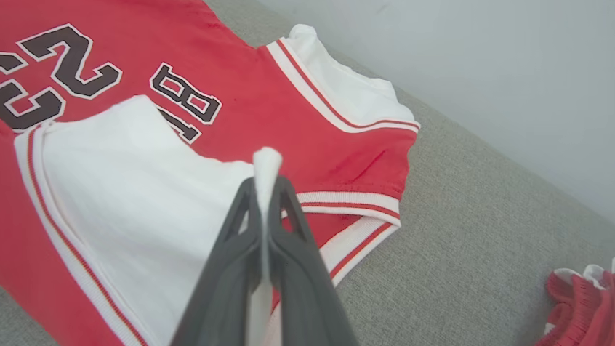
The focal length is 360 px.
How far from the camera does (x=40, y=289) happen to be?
16.0 centimetres

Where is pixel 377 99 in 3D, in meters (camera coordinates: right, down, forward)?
(0.059, -0.063, 0.310)

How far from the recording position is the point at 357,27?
1.684 feet

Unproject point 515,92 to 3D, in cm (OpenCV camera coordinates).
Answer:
(25.8, -10.0, 46.1)

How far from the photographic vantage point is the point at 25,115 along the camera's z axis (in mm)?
216

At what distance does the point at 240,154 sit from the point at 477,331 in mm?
192

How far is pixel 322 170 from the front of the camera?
0.257 m

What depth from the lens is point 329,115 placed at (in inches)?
11.46

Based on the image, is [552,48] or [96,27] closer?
[96,27]

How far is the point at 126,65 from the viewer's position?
0.871 ft

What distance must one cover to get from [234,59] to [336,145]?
0.397 feet

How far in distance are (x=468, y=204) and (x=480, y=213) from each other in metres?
0.011

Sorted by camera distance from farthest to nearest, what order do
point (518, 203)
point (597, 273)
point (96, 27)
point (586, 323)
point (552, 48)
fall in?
point (552, 48)
point (518, 203)
point (96, 27)
point (597, 273)
point (586, 323)

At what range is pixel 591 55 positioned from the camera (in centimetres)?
40.0

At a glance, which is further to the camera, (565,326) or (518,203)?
(518,203)

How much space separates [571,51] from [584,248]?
0.225 m

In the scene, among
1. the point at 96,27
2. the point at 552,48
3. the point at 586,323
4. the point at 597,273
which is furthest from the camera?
the point at 552,48

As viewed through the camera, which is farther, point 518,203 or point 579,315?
point 518,203

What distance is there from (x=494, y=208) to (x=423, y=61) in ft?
0.859

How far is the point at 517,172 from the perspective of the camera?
35.7 cm

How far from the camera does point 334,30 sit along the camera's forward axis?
534mm

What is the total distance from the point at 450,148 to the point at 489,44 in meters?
0.191

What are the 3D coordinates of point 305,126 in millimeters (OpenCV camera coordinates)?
(-2, -37, 280)
